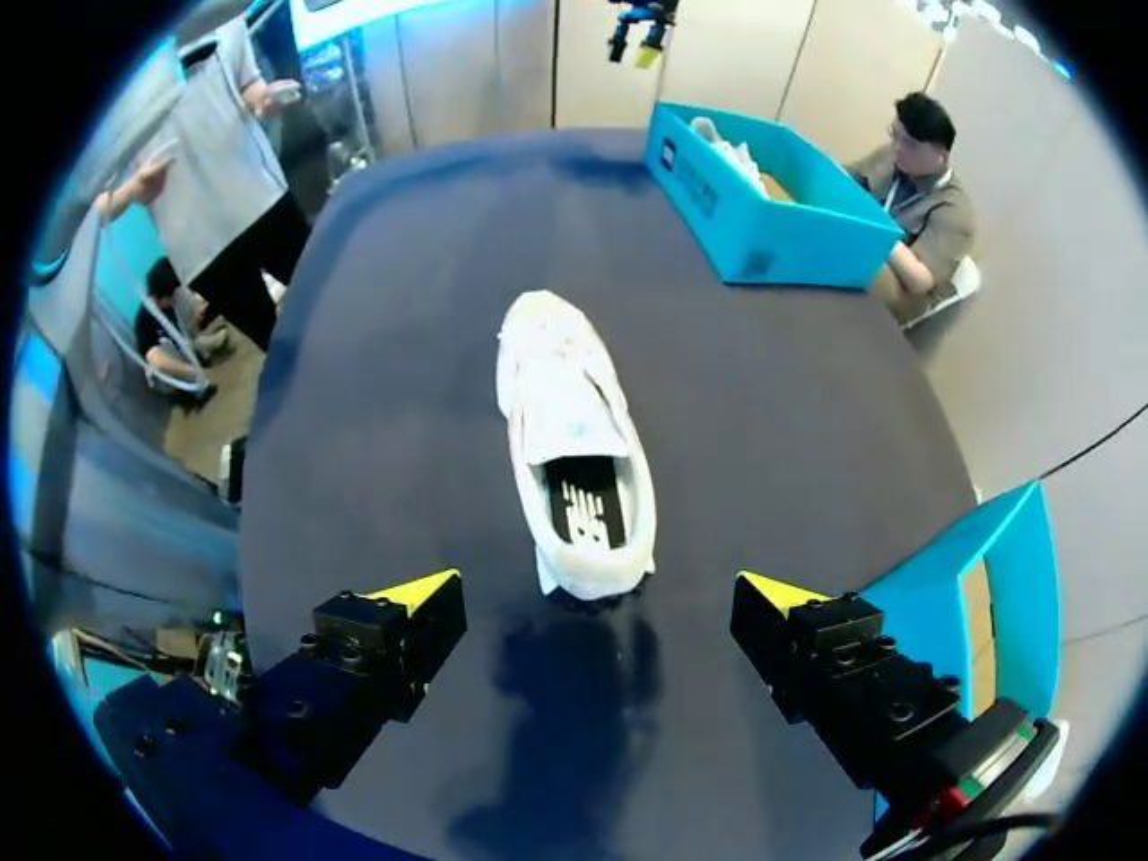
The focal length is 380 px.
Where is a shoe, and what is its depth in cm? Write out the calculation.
Position in the image: (574, 433)
Endpoints: (511, 459), (635, 430)
Size in the image = √((635 - 511)² + (459 - 430)²) = 127 px
Actual size ≈ 8.7 cm
Distance from the camera = focal length × actual size / size in the image = 380 × 8.7 / 127 = 26.0 cm
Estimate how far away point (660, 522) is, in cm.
32.5
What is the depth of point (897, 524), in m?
0.34
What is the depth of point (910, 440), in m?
0.38
